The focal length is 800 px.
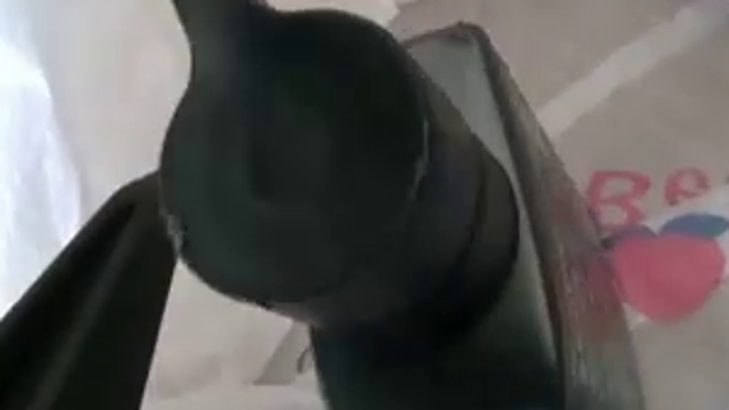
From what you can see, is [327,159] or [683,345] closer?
[327,159]

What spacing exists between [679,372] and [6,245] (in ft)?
0.47

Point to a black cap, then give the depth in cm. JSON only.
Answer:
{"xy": [381, 259], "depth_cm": 7.5}

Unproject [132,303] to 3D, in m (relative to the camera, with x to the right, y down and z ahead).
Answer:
(-0.029, 0.013, 0.105)

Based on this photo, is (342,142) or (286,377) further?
(286,377)

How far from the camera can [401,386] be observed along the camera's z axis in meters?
0.10

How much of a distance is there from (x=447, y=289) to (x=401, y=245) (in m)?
0.01

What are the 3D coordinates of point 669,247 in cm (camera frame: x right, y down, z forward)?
(7.4, 1.0, 18.8)

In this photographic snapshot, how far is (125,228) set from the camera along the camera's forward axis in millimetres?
110

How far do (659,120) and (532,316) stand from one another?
11.9 centimetres

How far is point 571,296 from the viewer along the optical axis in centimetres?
10.3

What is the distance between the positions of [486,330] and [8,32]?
0.07 m

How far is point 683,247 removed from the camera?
186 millimetres

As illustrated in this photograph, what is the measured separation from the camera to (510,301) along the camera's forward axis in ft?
0.32

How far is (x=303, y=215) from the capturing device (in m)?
0.08

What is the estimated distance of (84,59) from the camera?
4.36 inches

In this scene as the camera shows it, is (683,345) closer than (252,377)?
Yes

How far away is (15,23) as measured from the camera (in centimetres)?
10.6
